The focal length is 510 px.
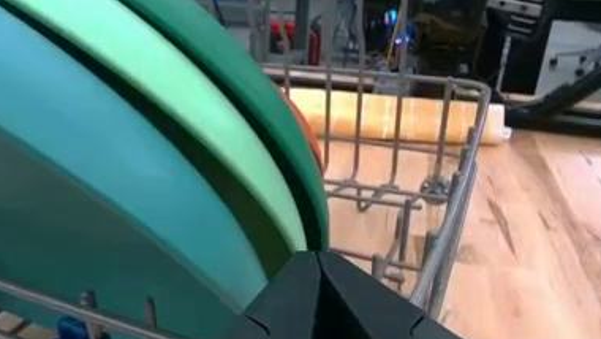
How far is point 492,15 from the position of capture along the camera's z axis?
526mm

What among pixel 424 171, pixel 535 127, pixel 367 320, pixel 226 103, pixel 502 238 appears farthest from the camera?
pixel 535 127

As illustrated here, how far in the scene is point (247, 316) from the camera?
0.073m

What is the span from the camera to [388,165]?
1.874 ft

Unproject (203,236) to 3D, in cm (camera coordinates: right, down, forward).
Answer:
(-2.1, 1.4, 10.8)

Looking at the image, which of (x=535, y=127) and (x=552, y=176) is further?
(x=535, y=127)

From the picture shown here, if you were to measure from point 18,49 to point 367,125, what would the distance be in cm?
56.6

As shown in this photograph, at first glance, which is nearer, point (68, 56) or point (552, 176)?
point (68, 56)

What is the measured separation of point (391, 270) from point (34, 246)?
0.861ft

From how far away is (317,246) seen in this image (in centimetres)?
17.1

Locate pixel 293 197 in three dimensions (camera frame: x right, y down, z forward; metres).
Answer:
(-0.002, 0.009, 0.156)

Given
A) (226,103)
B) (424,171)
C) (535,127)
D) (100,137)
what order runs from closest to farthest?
(100,137) < (226,103) < (424,171) < (535,127)

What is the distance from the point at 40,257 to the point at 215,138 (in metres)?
0.116

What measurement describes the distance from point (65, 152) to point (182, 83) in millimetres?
36

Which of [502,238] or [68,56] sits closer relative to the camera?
[68,56]

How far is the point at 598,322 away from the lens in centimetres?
35.3

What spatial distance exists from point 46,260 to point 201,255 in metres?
0.116

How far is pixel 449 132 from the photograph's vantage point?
64.1 cm

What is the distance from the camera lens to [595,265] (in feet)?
1.362

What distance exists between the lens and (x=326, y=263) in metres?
0.098

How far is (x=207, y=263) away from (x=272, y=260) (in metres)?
0.033

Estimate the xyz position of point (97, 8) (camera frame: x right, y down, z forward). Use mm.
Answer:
(-44, -34, 109)

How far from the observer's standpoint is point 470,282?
384 millimetres
